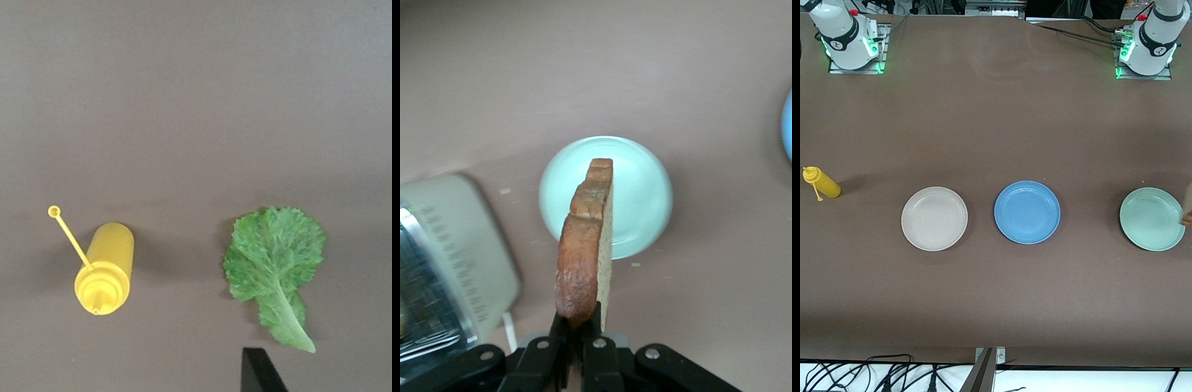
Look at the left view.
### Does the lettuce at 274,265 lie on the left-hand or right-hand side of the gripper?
right

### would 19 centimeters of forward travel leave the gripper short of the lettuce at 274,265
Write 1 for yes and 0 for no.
1

